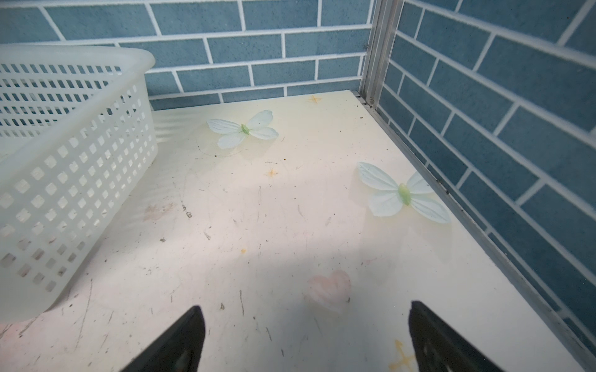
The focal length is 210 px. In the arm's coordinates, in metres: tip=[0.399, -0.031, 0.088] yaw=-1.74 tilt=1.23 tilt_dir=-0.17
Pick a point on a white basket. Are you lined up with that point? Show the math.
White basket: at (77, 132)
Where the gripper would land if it went straight down: (301, 346)
Offset right in the image ≈ -0.165 m
Offset up in the image ≈ 0.105 m
Image right, in the arm's axes = (cos(yaw), sin(yaw)) = (cos(-1.74), sin(-1.74)) = (-0.168, -0.986)
Image up, in the arm's axes = (-sin(yaw), cos(yaw)) = (0.986, -0.168)
Move = offset right × image right + offset up × image up = -0.165 × (-0.168, -0.986) + 0.105 × (0.986, -0.168) = (0.131, 0.145) m
Goal = tip + move = (0.399, -0.031) + (0.131, 0.145) = (0.530, 0.114) m
Distance to move = √(0.131² + 0.145²) = 0.195 m
Lined up (within 0.02 m)? 0.195 ≥ 0.02, so no
